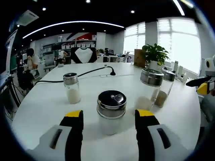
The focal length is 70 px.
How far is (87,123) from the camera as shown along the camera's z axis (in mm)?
135

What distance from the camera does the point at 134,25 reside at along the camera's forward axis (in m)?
2.73

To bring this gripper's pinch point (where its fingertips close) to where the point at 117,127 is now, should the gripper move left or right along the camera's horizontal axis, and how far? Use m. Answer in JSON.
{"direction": "right", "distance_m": 0.019}

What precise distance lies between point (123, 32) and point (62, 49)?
422.2cm

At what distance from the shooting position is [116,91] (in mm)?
114

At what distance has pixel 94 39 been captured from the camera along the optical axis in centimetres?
429.5

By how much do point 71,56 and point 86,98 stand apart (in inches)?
38.40

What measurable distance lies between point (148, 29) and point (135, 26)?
1.05 m

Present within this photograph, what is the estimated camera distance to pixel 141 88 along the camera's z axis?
0.14 m

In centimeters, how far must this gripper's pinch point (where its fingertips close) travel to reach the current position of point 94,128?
6.5

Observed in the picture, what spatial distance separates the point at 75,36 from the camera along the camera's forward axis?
394.7 cm

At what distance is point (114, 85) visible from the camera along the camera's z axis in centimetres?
33.1

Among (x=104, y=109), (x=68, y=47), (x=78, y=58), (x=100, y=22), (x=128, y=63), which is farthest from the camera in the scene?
(x=68, y=47)

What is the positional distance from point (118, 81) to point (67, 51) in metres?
4.99

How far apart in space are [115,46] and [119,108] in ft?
17.90

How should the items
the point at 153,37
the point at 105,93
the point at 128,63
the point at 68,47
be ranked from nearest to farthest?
the point at 105,93 < the point at 128,63 < the point at 153,37 < the point at 68,47

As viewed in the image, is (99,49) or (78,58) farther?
(99,49)

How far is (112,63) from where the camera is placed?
3.203 ft

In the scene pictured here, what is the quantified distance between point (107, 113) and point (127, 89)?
9.06 inches

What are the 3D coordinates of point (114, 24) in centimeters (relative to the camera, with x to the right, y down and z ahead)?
(25.0, -296.4, 294.5)

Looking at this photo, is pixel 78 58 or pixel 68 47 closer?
pixel 78 58

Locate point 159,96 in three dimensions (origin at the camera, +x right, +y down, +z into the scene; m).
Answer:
(0.163, 0.056, 0.183)

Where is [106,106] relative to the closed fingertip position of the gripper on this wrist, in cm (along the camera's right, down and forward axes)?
(-0.2, -1.7, -4.0)

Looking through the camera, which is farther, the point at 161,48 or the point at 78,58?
the point at 78,58

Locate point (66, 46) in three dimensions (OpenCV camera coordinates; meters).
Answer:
(-2.985, -2.248, 3.760)

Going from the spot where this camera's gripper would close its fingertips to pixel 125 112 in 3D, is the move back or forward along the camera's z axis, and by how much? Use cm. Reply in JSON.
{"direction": "forward", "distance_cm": 5.2}

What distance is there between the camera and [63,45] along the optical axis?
371.5 centimetres
